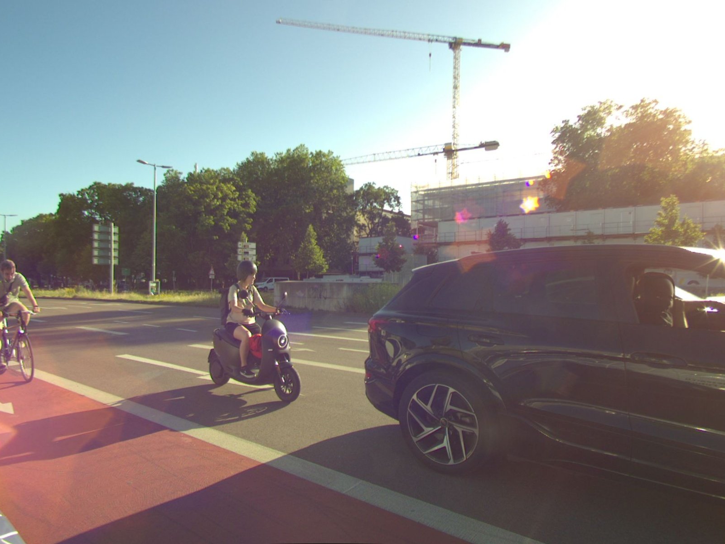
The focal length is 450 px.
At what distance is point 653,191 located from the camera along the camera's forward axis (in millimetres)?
50654

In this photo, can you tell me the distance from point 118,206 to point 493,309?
265 feet

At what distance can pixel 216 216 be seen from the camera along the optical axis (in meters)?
64.5

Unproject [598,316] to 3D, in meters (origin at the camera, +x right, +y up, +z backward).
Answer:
(1.40, -0.26, -2.81)

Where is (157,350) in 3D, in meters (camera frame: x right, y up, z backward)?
(-4.31, -1.59, -9.21)

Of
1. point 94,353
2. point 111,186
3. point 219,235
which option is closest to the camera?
point 94,353

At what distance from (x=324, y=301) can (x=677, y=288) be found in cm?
1402

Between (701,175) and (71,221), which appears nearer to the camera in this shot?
(701,175)

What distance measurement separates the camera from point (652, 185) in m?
50.8

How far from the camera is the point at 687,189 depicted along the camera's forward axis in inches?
1897

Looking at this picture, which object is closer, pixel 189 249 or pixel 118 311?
pixel 118 311

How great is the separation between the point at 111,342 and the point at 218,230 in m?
56.3

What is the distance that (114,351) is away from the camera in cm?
886

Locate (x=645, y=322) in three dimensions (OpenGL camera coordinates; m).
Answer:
(1.65, -0.28, -2.79)

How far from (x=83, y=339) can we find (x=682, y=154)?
2263 inches

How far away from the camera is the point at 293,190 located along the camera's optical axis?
78.0 meters

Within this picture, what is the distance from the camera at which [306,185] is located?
257 feet

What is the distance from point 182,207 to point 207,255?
7.21 m

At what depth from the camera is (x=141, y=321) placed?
15.3 meters

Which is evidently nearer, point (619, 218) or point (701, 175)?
point (619, 218)

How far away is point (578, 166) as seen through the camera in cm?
5452

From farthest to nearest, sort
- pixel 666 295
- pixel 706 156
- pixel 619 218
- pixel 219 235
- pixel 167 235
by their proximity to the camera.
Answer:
pixel 219 235 > pixel 167 235 > pixel 706 156 > pixel 619 218 > pixel 666 295

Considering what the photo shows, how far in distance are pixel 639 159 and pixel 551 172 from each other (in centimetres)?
1485
